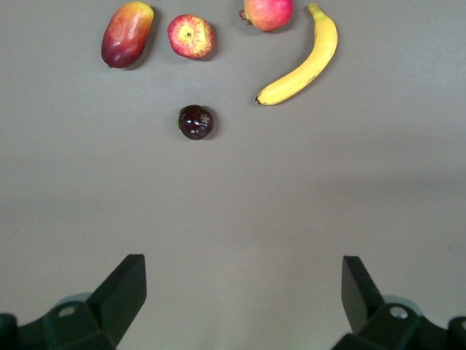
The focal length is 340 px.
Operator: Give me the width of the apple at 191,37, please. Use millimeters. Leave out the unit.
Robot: 75
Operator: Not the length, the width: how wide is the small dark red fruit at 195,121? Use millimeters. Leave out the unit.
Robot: 58
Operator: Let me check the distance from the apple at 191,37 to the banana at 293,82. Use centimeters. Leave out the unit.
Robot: 17.9
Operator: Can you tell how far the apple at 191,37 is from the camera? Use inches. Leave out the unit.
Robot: 20.9
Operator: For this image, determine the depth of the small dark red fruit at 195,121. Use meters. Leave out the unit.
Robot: 0.564
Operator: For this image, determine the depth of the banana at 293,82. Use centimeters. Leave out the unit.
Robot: 55.8
